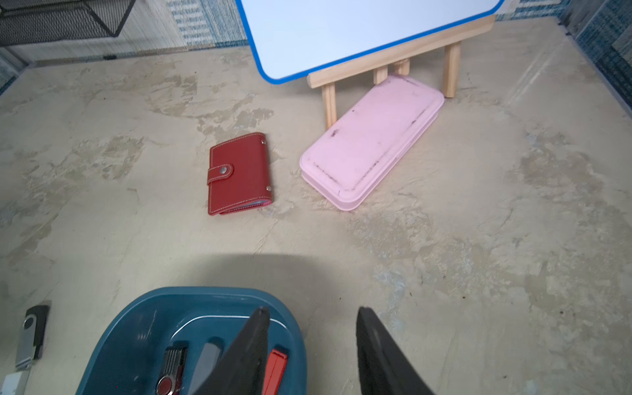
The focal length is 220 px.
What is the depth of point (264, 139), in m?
0.321
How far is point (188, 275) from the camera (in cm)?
25.7
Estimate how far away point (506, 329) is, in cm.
19.9
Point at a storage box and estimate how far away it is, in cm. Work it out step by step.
Location: (352, 157)
Edge pixels: (346, 112), (398, 159)
Span in the image = √((398 - 346)² + (159 - 112)²) = 70 px
Actual span ≈ 9.0 cm
Depth = focal length × actual span / span in the image = 220 × 9.0 / 70 = 28.3 cm
